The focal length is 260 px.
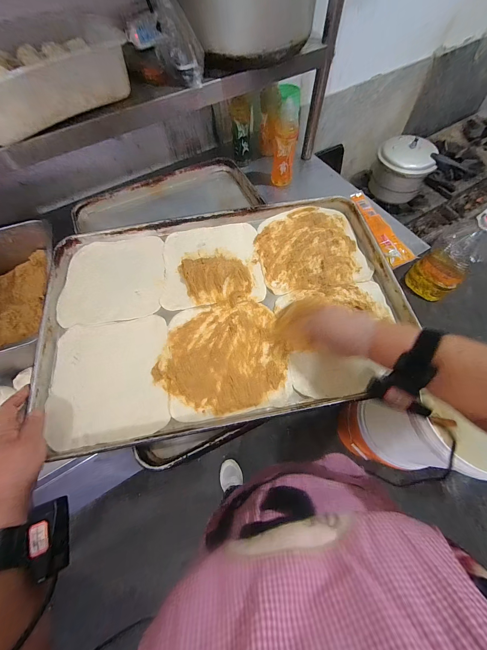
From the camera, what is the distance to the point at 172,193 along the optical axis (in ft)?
2.08

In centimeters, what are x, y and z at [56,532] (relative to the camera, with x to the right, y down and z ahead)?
(-20.7, 23.0, 28.4)

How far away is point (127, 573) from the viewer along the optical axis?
1.03 m

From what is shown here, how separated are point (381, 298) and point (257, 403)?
11.33 inches

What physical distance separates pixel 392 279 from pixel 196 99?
2.986 feet

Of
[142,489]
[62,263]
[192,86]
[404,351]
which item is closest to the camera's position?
[404,351]

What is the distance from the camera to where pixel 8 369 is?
596mm

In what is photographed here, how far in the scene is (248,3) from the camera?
55.2cm

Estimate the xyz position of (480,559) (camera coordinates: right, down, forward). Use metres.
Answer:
(0.948, 0.938, 1.026)

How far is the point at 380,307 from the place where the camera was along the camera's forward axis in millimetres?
447

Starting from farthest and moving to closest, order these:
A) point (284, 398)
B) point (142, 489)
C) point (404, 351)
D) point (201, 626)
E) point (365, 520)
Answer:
point (142, 489) → point (284, 398) → point (404, 351) → point (365, 520) → point (201, 626)

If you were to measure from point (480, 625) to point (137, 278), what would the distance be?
55.1 cm

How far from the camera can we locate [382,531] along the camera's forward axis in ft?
0.75

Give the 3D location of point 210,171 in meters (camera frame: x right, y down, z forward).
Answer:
(-0.083, -0.394, 0.657)

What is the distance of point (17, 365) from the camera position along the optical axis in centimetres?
60.7

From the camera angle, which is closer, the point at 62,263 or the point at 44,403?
the point at 44,403

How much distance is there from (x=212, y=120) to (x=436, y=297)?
1548mm

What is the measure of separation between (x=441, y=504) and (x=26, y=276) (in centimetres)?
176.4

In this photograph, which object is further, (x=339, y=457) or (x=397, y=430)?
(x=397, y=430)

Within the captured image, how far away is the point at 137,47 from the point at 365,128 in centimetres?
117.6

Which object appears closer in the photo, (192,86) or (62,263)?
(62,263)

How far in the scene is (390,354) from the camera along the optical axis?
30.0 centimetres

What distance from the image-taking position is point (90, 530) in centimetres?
102.9
